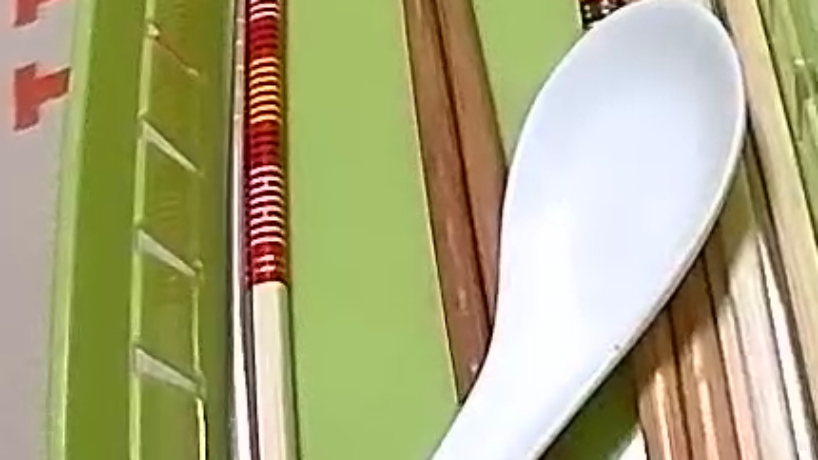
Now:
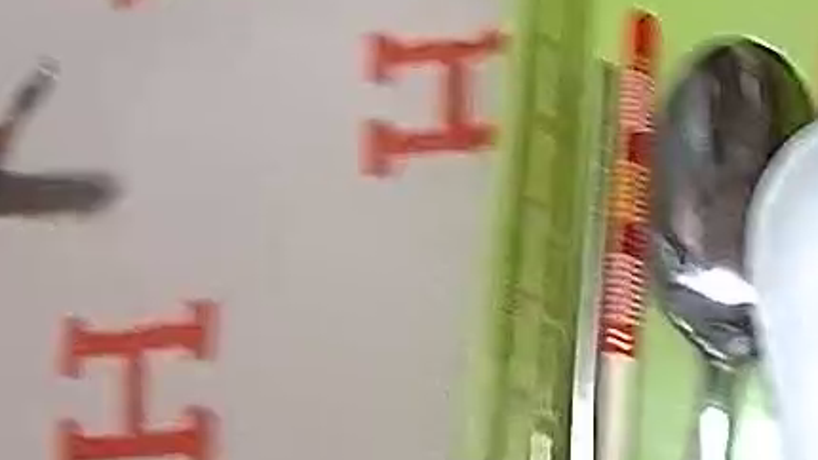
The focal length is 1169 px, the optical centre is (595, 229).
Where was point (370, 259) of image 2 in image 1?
[24, 221]
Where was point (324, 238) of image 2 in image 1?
out of view
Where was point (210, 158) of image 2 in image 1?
out of view
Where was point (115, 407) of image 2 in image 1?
out of view
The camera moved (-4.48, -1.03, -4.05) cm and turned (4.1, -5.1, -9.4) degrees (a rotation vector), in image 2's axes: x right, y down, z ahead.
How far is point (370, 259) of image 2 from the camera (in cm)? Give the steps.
Match in image 1: (24, 221)
Lens distortion: too large to triangulate
Depth ≈ 27.3 cm
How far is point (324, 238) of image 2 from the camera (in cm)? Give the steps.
Match in image 1: out of view, so can't triangulate
Depth ≈ 27.9 cm
